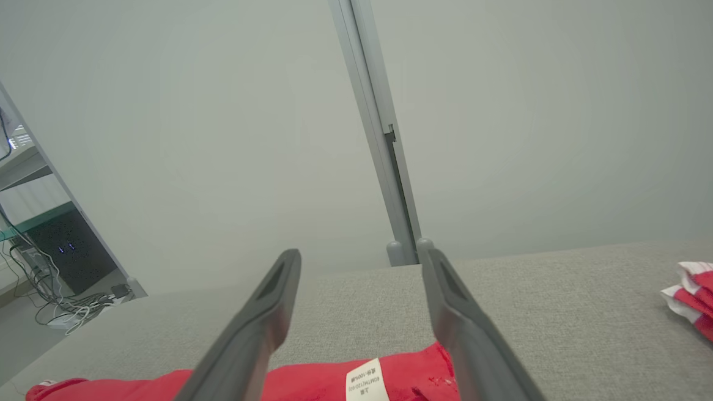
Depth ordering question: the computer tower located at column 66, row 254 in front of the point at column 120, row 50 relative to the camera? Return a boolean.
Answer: false
